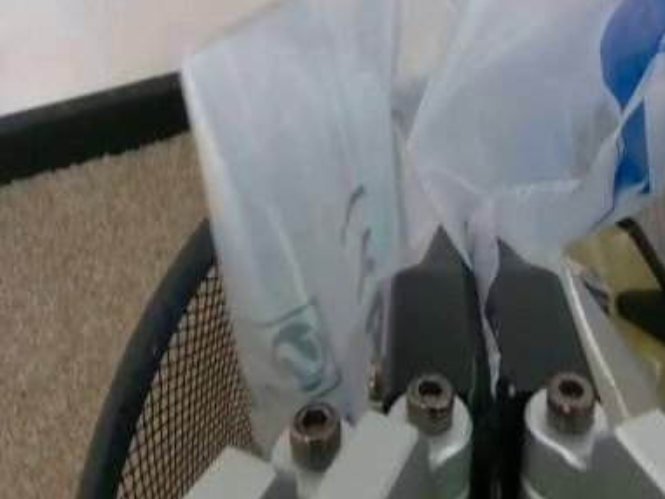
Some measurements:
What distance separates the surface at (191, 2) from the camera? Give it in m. Close to 0.420m.
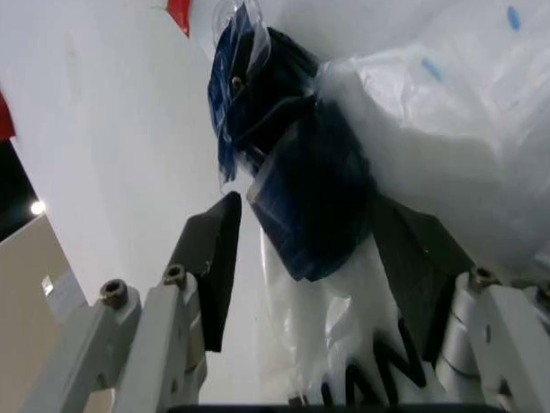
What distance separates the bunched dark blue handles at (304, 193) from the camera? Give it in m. Close to 0.114m.
